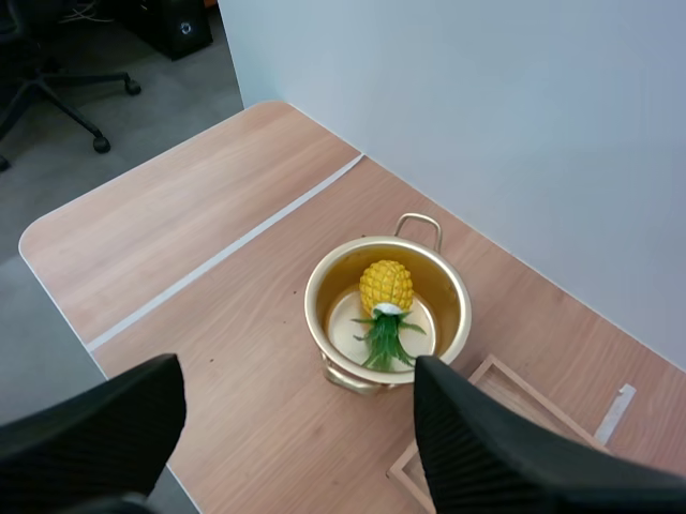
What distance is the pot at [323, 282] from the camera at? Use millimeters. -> 436 mm
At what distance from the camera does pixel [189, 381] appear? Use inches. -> 17.1 in
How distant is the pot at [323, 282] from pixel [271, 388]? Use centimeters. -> 12.3 cm
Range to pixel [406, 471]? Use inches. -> 15.0 in
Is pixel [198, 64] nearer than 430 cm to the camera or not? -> yes
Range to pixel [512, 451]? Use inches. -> 2.5 in
